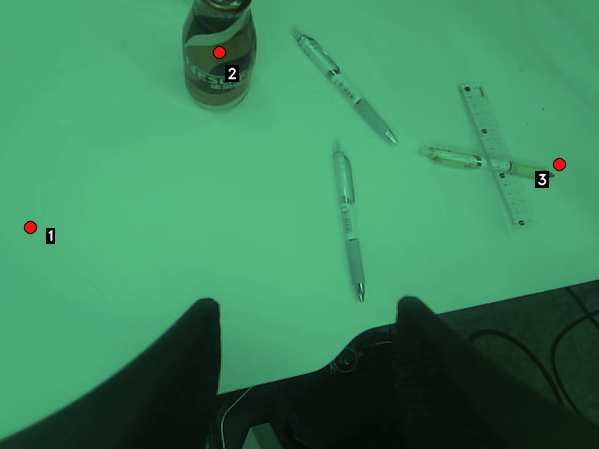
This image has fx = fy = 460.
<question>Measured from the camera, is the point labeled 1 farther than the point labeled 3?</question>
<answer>No.</answer>
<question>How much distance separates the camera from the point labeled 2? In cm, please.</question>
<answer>33.1cm.</answer>
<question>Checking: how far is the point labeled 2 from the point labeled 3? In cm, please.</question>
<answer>37.3cm.</answer>
